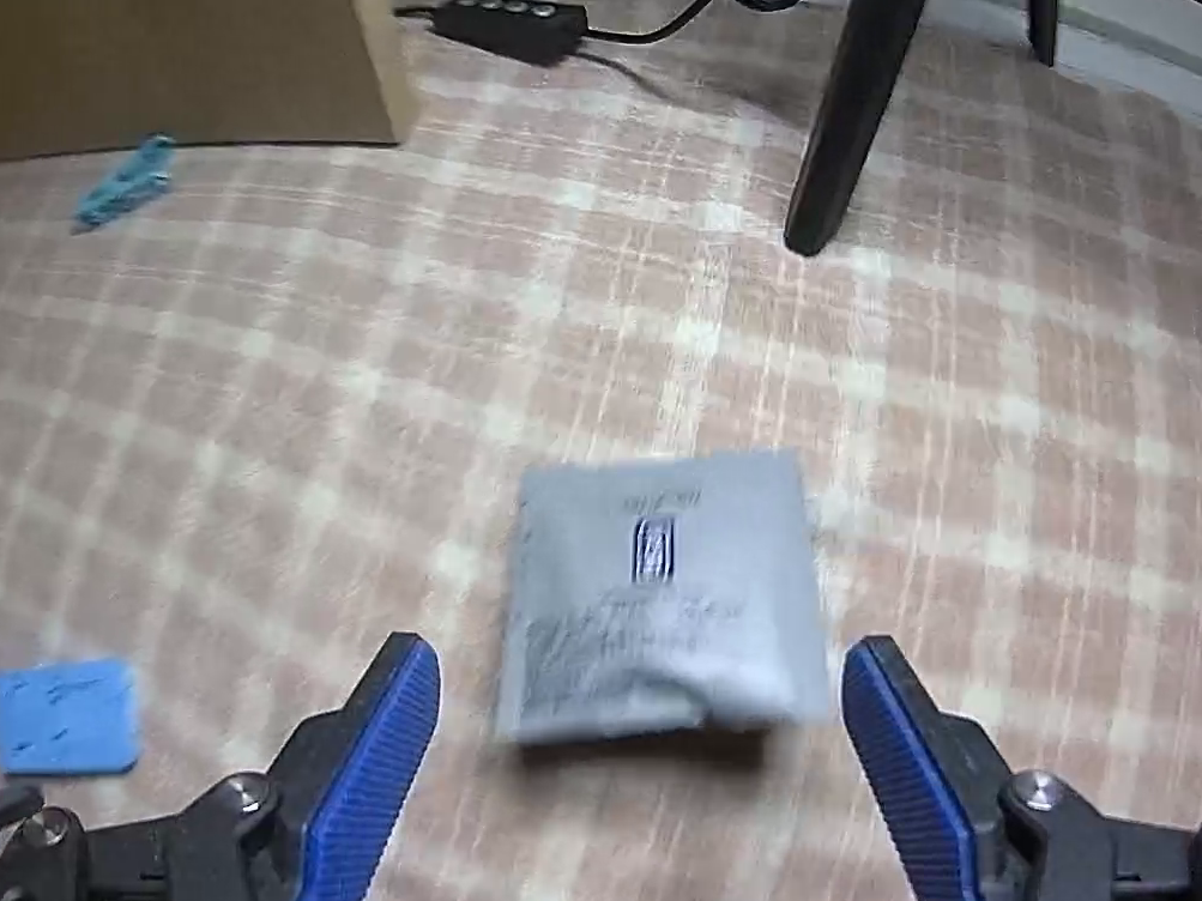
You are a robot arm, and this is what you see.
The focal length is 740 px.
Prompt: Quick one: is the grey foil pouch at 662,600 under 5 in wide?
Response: Yes

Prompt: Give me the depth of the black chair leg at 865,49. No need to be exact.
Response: 7 in

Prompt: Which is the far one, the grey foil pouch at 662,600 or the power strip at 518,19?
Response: The power strip

